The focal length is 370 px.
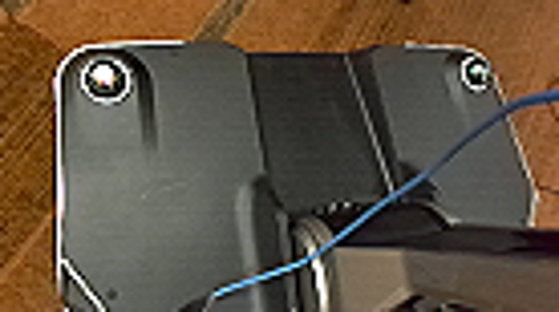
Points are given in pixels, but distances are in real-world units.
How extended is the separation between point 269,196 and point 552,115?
1081 mm

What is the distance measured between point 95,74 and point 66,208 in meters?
0.15

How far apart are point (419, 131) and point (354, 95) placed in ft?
0.35

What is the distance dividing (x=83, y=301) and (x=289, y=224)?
0.22m

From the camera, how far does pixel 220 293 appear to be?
0.37 meters

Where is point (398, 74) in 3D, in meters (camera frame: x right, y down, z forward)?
(0.178, -0.121, 0.556)

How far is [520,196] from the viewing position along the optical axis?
579mm

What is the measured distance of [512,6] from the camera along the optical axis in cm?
113.8

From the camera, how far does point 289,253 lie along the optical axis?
0.37 meters

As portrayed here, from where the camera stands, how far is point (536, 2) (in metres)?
1.18

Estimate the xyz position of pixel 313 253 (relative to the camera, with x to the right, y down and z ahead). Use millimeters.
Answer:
(32, 90, 341)

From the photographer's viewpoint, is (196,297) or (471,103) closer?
(196,297)

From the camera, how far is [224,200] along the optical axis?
1.358 ft

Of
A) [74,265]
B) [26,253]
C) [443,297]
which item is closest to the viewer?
[443,297]

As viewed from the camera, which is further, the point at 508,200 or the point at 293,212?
the point at 508,200

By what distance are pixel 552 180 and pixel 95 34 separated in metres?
1.22

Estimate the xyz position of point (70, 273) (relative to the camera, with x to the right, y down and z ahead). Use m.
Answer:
(-0.207, 0.117, 0.357)

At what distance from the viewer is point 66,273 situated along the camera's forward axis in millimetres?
358

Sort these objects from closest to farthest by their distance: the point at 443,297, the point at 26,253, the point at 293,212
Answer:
the point at 443,297
the point at 293,212
the point at 26,253

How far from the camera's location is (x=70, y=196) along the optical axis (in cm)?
37.6

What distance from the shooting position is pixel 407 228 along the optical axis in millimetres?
374

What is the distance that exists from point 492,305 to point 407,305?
0.07m

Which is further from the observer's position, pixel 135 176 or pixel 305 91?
pixel 305 91
